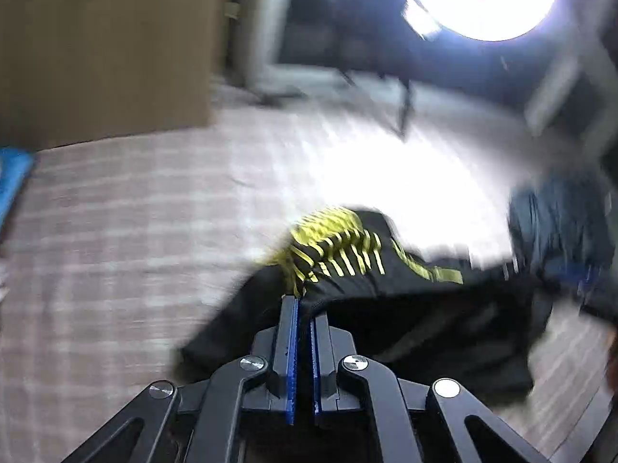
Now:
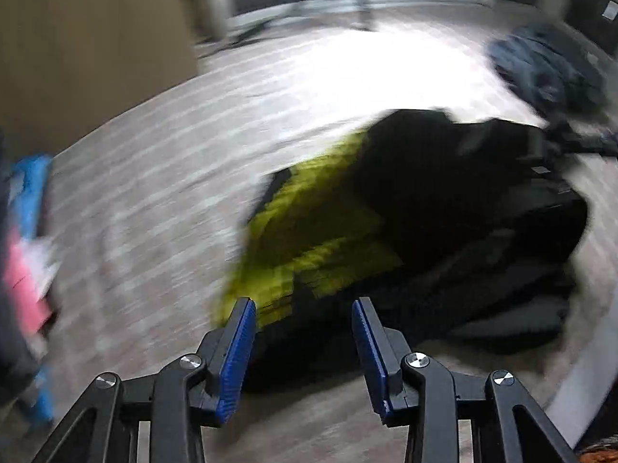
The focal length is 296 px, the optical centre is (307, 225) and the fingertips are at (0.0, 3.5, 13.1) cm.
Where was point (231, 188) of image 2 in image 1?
[180, 296]
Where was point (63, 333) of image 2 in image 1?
out of view
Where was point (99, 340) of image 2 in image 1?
[27, 381]
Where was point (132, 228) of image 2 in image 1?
[79, 289]
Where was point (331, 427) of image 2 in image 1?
out of view
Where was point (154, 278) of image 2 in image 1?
[87, 354]
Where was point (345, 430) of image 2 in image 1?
out of view
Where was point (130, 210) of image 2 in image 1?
[83, 267]
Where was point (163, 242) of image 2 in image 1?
[103, 322]
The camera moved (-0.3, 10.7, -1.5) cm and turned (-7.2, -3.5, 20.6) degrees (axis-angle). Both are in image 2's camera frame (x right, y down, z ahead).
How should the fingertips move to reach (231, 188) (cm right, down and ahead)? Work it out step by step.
Same point in image 1: (180, 296)
Lens distortion: too large to triangulate
Depth ≈ 28.8 cm
Right of the camera ≈ -7.6 cm
Down from the camera ≈ -3.7 cm
From the fingertips = (right, down, depth) - fingertips = (-7.6, -3.7, 28.8) - (0.0, 3.5, 13.1) = (-7.6, -7.2, 15.7) cm
Between the fingers? no
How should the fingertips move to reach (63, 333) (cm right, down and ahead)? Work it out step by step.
Same point in image 1: out of view, so can't triangulate
Depth ≈ 20.7 cm
Right of the camera ≈ -24.7 cm
Down from the camera ≈ 10.9 cm
From the fingertips = (right, down, depth) - fingertips = (-24.7, 10.9, 20.7) - (0.0, 3.5, 13.1) = (-24.7, 7.4, 7.6) cm
Between the fingers? no
